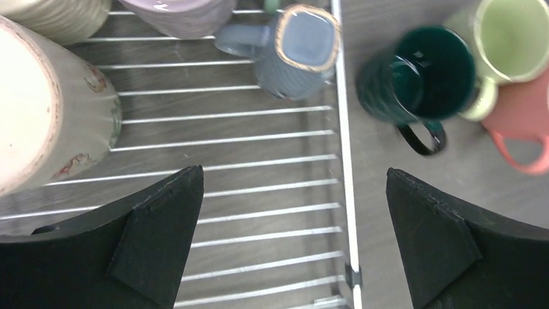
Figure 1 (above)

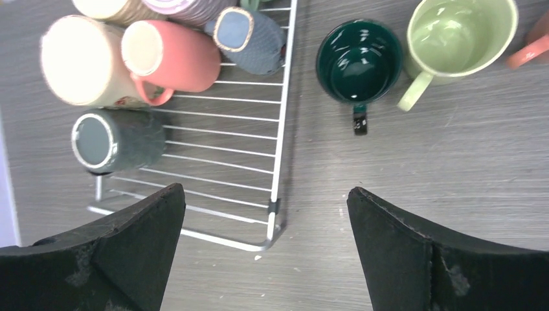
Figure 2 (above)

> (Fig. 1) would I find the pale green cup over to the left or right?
right
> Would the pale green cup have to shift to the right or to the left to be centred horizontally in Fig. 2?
left
